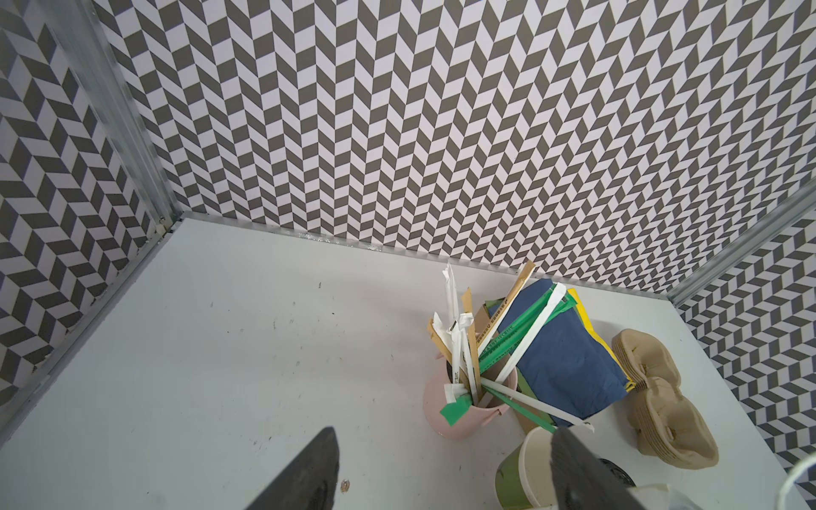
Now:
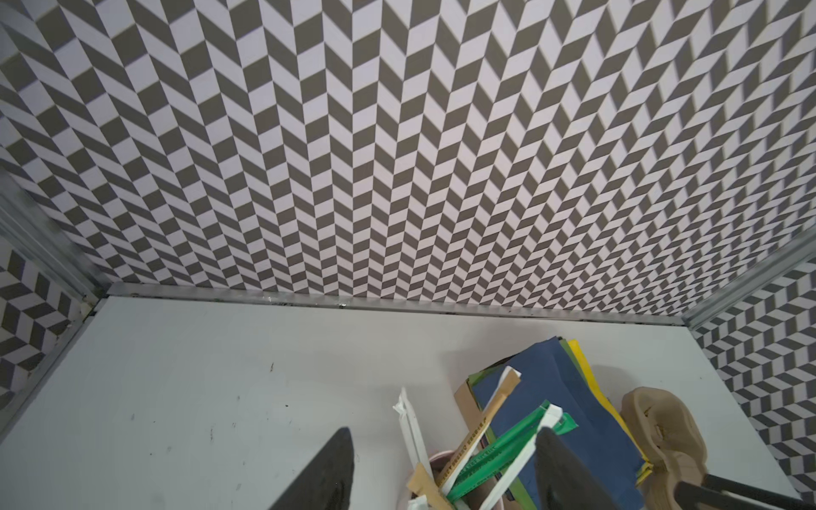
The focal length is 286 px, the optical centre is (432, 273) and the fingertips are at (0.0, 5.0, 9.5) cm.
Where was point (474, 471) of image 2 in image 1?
[494, 350]
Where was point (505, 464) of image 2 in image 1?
[519, 339]
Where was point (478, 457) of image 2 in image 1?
[497, 338]
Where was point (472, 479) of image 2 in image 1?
[492, 356]
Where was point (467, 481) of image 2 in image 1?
[488, 358]
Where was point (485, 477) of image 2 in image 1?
[502, 353]
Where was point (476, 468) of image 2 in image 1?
[496, 346]
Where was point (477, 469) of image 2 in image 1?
[496, 348]
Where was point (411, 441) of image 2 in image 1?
[452, 304]
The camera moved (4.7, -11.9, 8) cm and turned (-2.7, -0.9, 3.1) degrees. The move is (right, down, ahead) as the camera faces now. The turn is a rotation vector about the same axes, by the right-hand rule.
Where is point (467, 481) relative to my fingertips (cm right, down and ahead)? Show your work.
Match in image 1: (488, 358)
Lens distortion: small
Without the rotation = (488, 358) rotated by (2.7, 0.9, -3.1) degrees = (496, 341)
Parallax in y = 341 − 481 = -140 px
Pixels from centre = 341 − 273 = 68 px
Depth = (focal length × move down − pixels from centre × move ahead) ÷ parallax = (286 × (-11.9) − 68 × 8) ÷ (-140) = (-3403.4 − 544) ÷ (-140) = -3947.4 ÷ (-140) = 28.2 cm
Right of the camera ≈ 3.4 cm
Down from the camera ≈ 19.2 cm
From the fingertips = (right, down, depth) − fingertips = (3.4, 19.2, 28.2) − (0.0, 5.0, 9.5) = (3.4, 14.2, 18.7) cm
Between the fingers? no
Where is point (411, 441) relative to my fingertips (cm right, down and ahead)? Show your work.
Match in image 1: (452, 304)
Lens distortion: small
Without the rotation = (452, 304) rotated by (2.7, 0.9, -3.1) degrees = (458, 289)
Parallax in y = 289 − 441 = -152 px
Pixels from centre = 289 − 273 = 16 px
Depth = (focal length × move down − pixels from centre × move ahead) ÷ parallax = (286 × (-11.9) − 16 × 8) ÷ (-152) = (-3403.4 − 128) ÷ (-152) = -3531.4 ÷ (-152) = 23.2 cm
Right of the camera ≈ -1.8 cm
Down from the camera ≈ 12.8 cm
From the fingertips = (right, down, depth) − fingertips = (-1.8, 12.8, 23.2) − (0.0, 5.0, 9.5) = (-1.8, 7.8, 13.7) cm
Between the fingers? no
